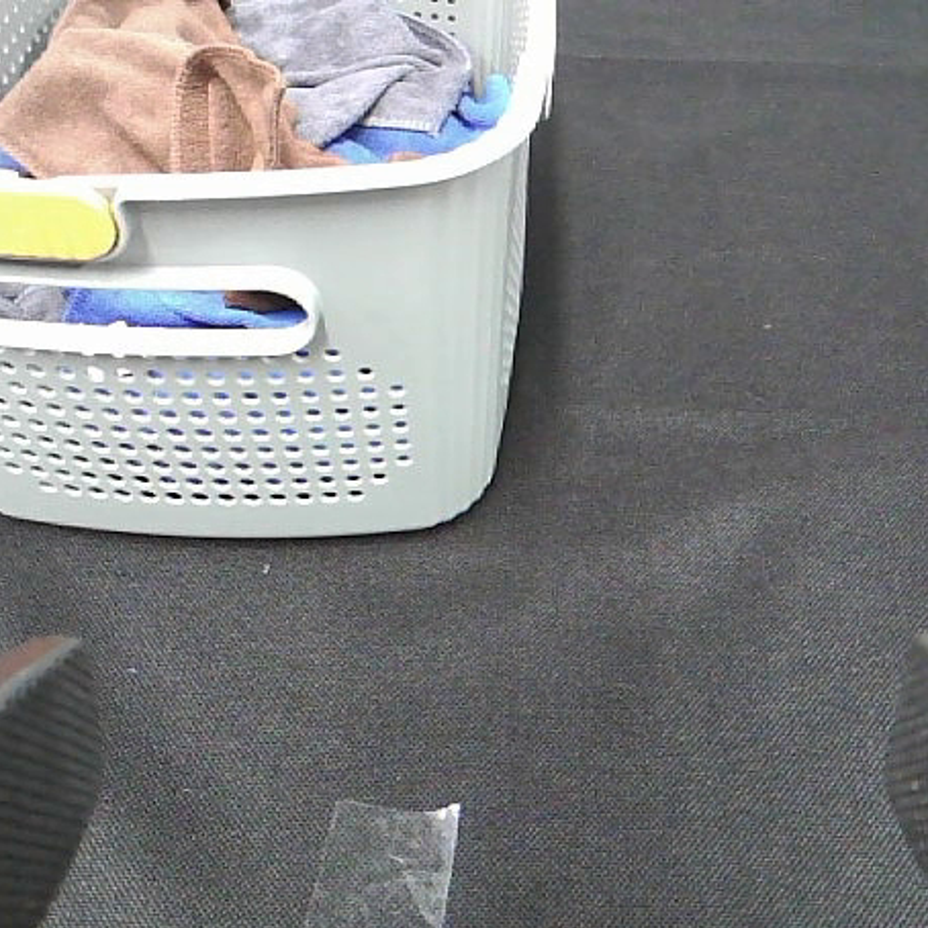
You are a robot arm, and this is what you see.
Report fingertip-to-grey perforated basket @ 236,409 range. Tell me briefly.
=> That's about 0.255 metres.
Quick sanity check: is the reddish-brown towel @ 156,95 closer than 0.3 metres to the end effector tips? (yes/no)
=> No.
